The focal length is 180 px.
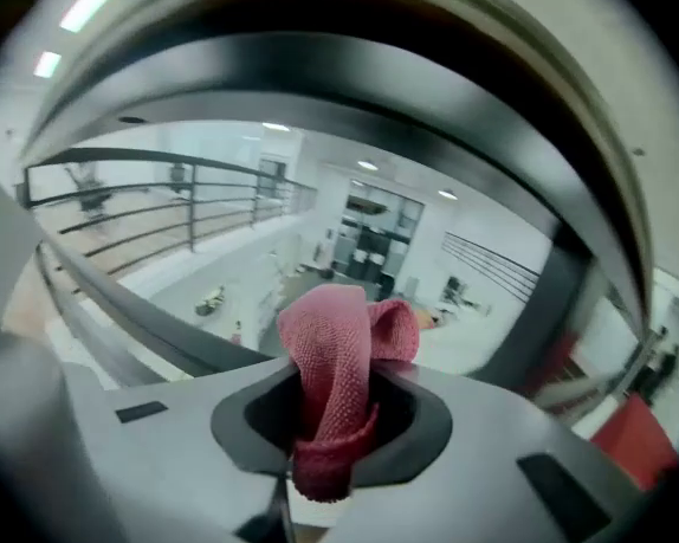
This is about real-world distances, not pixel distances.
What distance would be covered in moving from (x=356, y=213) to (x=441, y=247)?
15.108 ft

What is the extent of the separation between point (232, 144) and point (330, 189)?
14.868ft

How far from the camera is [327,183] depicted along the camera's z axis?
24.945 ft

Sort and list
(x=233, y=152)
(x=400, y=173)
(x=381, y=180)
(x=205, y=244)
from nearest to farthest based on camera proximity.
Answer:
(x=205, y=244) → (x=233, y=152) → (x=400, y=173) → (x=381, y=180)

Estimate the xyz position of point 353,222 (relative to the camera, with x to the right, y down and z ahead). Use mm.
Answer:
(669, -2376, 8552)

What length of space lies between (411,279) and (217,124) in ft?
33.758

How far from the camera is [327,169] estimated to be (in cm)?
734.4

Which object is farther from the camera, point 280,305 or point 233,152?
point 280,305

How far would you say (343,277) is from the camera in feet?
30.804

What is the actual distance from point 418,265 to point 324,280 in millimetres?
4820

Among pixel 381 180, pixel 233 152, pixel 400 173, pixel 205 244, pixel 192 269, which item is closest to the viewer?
pixel 192 269

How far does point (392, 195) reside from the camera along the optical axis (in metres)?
7.965

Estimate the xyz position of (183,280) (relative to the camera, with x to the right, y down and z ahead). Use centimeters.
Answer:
(-134.2, 8.5, 125.1)

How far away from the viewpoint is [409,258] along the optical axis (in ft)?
28.644

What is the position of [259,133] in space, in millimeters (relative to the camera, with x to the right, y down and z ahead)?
(-2224, -3882, 3998)

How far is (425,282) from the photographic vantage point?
899.2cm

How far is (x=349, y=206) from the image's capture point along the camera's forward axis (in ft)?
27.067

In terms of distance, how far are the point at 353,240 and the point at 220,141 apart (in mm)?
6855

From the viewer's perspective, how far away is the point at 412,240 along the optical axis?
843.5 centimetres

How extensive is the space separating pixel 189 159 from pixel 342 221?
769.4 centimetres

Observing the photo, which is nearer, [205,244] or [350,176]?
[205,244]

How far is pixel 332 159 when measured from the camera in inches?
268.71

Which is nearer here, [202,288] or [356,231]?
[202,288]
